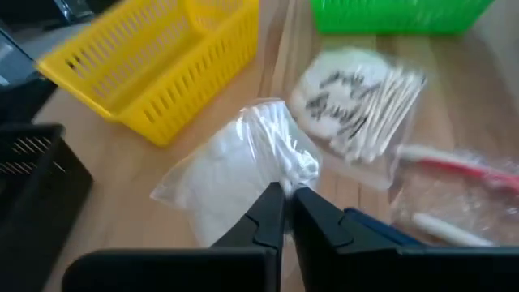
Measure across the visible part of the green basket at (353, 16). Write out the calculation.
Physical span ~ 12.9 cm
Opposite edges: (315, 17), (478, 17)
Span in pixels = 478 - 315 = 163 px
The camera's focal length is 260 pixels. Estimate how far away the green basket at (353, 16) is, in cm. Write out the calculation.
Depth = focal length * physical span / span in pixels = 260 * 12.9 / 163 = 20.6 cm
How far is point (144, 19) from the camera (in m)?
0.233
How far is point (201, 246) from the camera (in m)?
0.159
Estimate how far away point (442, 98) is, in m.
0.193
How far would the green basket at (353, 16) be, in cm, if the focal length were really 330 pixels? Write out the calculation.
Depth = focal length * physical span / span in pixels = 330 * 12.9 / 163 = 26.1 cm
